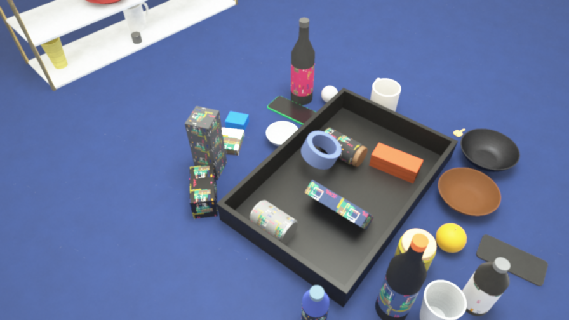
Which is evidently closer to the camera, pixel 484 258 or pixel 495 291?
pixel 495 291

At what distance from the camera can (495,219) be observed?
1200mm

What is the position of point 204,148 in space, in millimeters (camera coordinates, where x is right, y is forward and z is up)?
(-219, 1201, 32)

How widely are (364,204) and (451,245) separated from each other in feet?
0.827

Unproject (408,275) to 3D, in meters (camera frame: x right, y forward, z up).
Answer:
(0.242, 0.860, -0.225)

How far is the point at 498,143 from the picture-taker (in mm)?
1356

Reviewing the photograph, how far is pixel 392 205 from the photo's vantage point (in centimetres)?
122.9

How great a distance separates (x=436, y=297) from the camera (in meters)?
1.010

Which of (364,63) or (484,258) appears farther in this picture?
(364,63)

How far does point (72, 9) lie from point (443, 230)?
1.442 m

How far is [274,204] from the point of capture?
1.233 metres

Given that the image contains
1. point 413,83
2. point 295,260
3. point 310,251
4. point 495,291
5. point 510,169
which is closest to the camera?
point 495,291

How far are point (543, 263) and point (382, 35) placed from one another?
41.68 inches

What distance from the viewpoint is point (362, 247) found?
1141 millimetres

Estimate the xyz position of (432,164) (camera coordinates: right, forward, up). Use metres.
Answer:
(0.447, 1.330, -0.012)

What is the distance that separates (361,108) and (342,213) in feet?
1.504

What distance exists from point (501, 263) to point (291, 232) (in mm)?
485

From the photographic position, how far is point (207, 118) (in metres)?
1.161

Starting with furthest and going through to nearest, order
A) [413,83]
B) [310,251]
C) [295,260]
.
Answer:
1. [413,83]
2. [310,251]
3. [295,260]

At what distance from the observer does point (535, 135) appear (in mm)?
1413

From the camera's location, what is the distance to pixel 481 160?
1.336 m

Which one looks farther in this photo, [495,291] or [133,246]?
[133,246]

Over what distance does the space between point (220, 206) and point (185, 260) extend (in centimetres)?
16.1
